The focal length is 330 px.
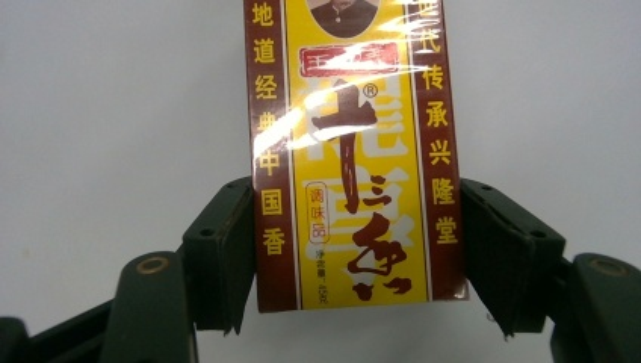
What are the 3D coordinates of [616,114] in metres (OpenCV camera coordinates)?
(0.111, -0.026, 0.123)

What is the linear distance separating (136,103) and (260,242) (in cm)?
9.9

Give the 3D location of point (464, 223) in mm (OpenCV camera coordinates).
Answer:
(36, 10, 82)

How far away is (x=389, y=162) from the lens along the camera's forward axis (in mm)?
82

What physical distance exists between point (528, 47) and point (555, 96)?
2.2 centimetres

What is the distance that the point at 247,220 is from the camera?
78 millimetres

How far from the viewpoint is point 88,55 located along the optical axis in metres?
0.144

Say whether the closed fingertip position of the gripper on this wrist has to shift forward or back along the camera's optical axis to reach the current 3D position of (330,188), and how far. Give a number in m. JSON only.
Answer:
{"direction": "back", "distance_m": 0.031}

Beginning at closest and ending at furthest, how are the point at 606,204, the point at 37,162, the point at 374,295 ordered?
the point at 374,295 → the point at 606,204 → the point at 37,162

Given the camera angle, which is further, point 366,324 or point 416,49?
point 366,324

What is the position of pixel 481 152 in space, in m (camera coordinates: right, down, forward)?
(0.062, -0.011, 0.126)

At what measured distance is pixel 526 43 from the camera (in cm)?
12.8

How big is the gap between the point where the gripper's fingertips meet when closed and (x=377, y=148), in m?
0.035

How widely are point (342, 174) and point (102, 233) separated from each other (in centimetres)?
11.3

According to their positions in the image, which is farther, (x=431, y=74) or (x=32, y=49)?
(x=32, y=49)

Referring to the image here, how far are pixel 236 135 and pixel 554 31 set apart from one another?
13.2 centimetres

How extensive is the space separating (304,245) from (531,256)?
0.048 meters

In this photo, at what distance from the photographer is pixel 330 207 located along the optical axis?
8.2 cm

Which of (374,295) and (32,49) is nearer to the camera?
(374,295)

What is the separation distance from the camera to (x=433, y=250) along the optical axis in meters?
0.081

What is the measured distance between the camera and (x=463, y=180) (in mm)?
87

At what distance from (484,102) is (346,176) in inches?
3.10

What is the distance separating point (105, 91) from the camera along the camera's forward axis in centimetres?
14.2

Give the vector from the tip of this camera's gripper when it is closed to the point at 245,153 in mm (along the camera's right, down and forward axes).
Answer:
(-40, -19, 20)

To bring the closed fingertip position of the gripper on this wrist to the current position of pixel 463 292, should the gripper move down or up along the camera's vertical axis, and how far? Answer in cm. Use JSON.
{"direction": "down", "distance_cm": 2.0}

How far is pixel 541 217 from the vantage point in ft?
0.400

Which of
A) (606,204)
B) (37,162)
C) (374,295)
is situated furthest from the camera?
(37,162)
